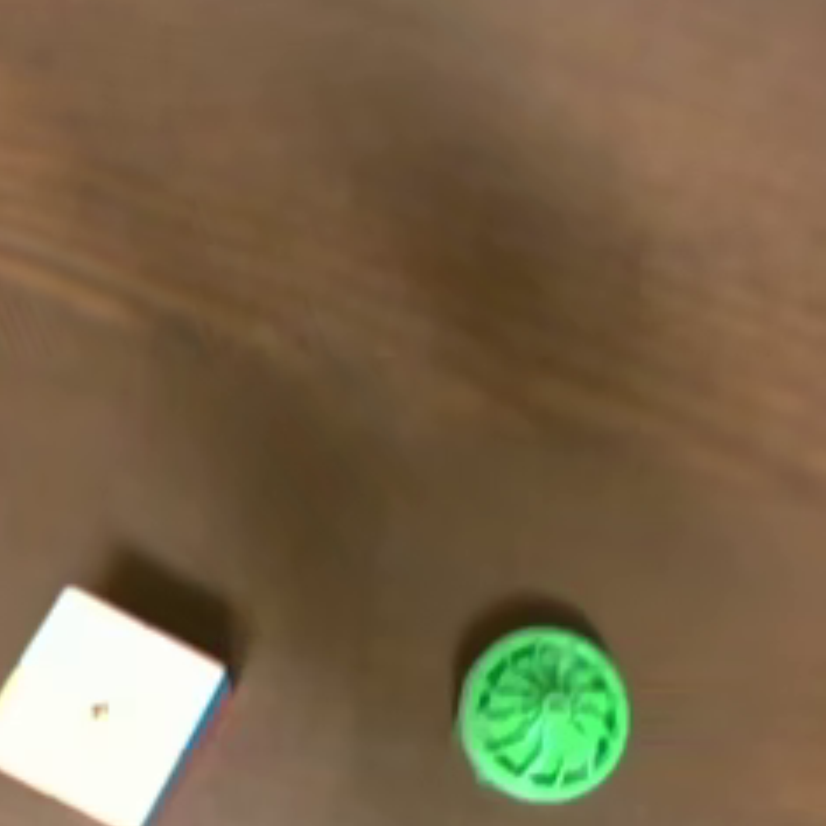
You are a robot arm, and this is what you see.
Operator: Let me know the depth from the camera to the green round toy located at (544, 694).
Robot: ~13.5 in.
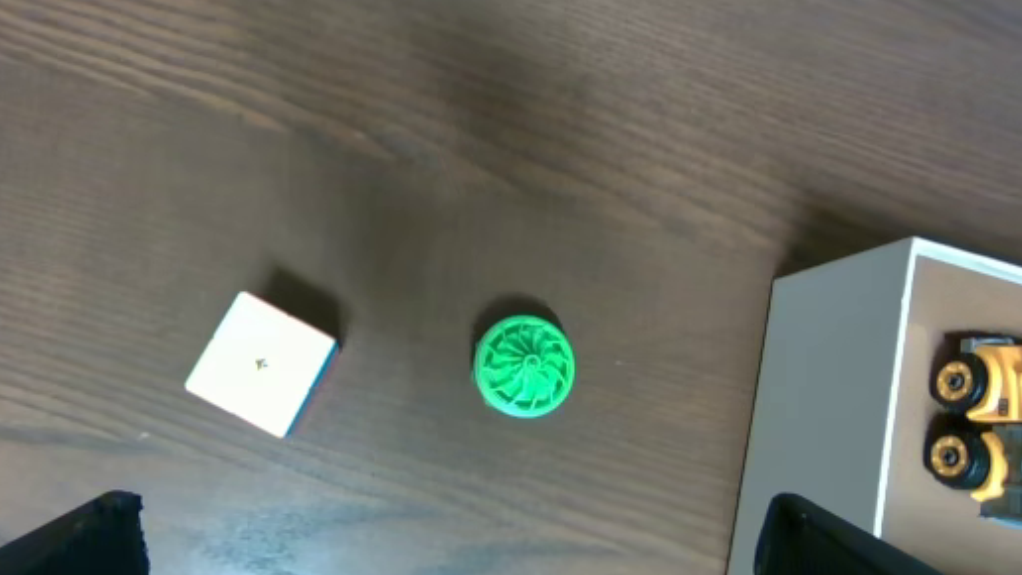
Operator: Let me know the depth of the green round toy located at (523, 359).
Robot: ~12.9 in.
